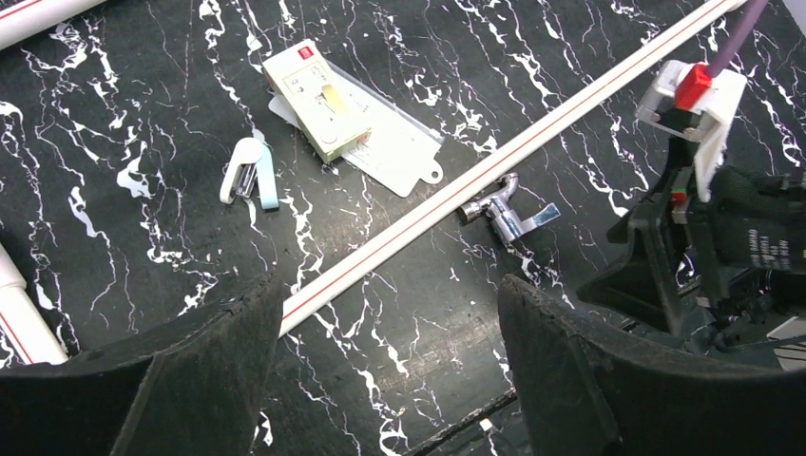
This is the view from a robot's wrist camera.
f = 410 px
If the shared white plastic pipe at column 26, row 332 were pushed sideways until it fit snugly against the chrome faucet at column 510, row 227, which way would it travel in the photo, left or right?
right
Pushing a blind up over this picture from the bottom, which disappears first: the shared white plastic pipe at column 26, row 332 or the chrome faucet at column 510, row 227?
the shared white plastic pipe
If you widened the canvas to add room next to the chrome faucet at column 510, row 227 on the side away from the shared white plastic pipe at column 26, row 332, which edge would you extend, right or left?
right
